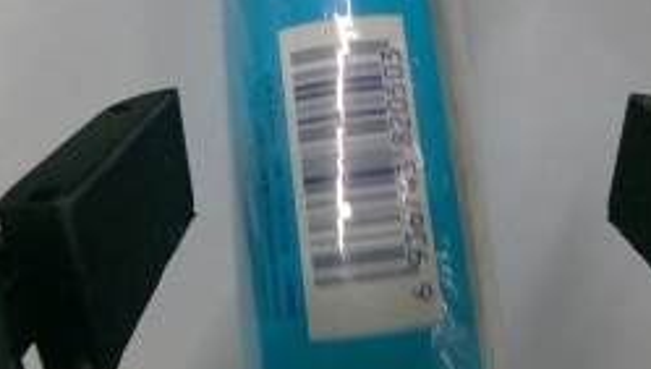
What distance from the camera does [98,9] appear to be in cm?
18.1

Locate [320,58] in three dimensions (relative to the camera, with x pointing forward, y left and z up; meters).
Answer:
(0.113, 0.001, 0.025)

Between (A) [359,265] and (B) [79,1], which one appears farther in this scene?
(B) [79,1]

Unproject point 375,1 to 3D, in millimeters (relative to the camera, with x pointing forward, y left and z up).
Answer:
(114, -10, 38)

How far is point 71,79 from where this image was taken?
179 mm

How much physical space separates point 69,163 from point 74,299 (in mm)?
18

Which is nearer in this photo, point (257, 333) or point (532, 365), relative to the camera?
point (257, 333)

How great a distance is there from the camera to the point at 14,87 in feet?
0.590

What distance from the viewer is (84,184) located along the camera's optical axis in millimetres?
74

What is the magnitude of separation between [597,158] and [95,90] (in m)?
0.157

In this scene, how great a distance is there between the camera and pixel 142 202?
0.088m

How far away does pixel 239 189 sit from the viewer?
0.407 feet

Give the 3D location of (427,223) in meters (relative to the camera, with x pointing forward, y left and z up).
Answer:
(0.110, -0.020, -0.007)

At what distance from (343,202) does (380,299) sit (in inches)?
0.76

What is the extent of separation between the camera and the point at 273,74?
0.381 feet

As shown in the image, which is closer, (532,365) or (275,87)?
(275,87)

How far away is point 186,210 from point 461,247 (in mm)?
53

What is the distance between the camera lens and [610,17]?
0.172 m

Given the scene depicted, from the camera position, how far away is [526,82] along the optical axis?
0.171 m

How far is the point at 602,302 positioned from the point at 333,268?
3.94 inches

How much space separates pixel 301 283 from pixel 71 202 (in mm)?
50
